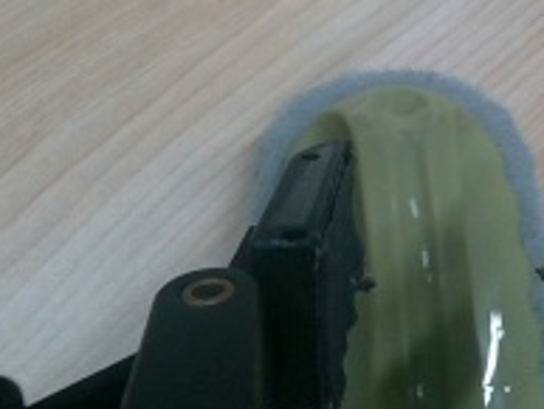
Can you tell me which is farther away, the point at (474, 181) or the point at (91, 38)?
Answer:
the point at (91, 38)
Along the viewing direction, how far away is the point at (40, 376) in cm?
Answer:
18.2 centimeters
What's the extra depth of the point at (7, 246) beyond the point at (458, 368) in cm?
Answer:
6.9 centimeters
